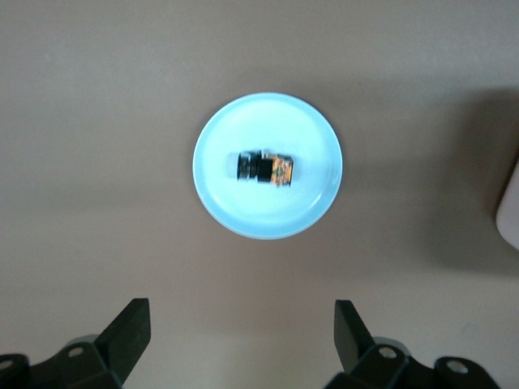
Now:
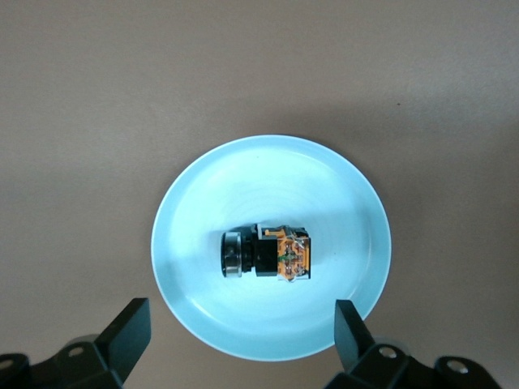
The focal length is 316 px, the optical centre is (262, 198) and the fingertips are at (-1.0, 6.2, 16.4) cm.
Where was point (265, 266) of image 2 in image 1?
[264, 175]
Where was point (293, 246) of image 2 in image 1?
[282, 165]
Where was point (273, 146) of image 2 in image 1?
[277, 100]
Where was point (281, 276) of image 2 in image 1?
[273, 183]
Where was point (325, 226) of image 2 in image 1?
[303, 156]
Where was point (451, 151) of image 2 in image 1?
[389, 118]
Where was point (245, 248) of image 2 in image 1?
[252, 163]
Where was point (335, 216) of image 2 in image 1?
[310, 151]
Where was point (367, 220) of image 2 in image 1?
[330, 156]
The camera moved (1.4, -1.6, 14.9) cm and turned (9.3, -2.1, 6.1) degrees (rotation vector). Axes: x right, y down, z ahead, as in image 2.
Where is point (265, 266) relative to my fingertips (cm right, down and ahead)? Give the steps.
Match in image 1: (264, 175)
Lens distortion: small
Without the rotation = (264, 175) rotated by (-9.3, 2.1, -6.1) degrees = (276, 226)
Shift in y = 226 - 266 = -40 px
Pixels from centre = 226 - 198 = 28 px
Depth = (focal length * move down - pixels from centre * move ahead) / shift = (316 * (-1.6) - 28 * 14.9) / (-40) = (-505.6 - 417.2) / (-40) = -922.8 / (-40) = 23.1 cm
Right of the camera = (x - centre x) * depth / focal length = (265 - 262) * 23.1 / 316 = 0.2 cm
Down from the camera = (y - centre y) * depth / focal length = (266 - 198) * 23.1 / 316 = 5.0 cm
From the fingertips = (right, down, depth) - fingertips = (0.2, 5.0, 23.1) - (-1.0, 6.2, 16.4) = (1.2, -1.2, 6.7) cm
Would closing now pinch that exact spot? no
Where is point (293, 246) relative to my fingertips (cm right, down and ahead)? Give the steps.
Match in image 1: (282, 165)
Lens distortion: small
Without the rotation = (282, 165) rotated by (-9.3, 2.1, -6.1) degrees = (293, 214)
Shift in y = 214 - 246 = -32 px
Pixels from centre = 214 - 198 = 16 px
Depth = (focal length * move down - pixels from centre * move ahead) / shift = (316 * (-1.6) - 16 * 14.9) / (-32) = (-505.6 - 238.4) / (-32) = -744 / (-32) = 23.2 cm
Right of the camera = (x - centre x) * depth / focal length = (293 - 262) * 23.2 / 316 = 2.3 cm
Down from the camera = (y - centre y) * depth / focal length = (246 - 198) * 23.2 / 316 = 3.5 cm
From the fingertips = (right, down, depth) - fingertips = (2.3, 3.5, 23.2) - (-1.0, 6.2, 16.4) = (3.3, -2.7, 6.8) cm
Would closing now pinch that exact spot? no
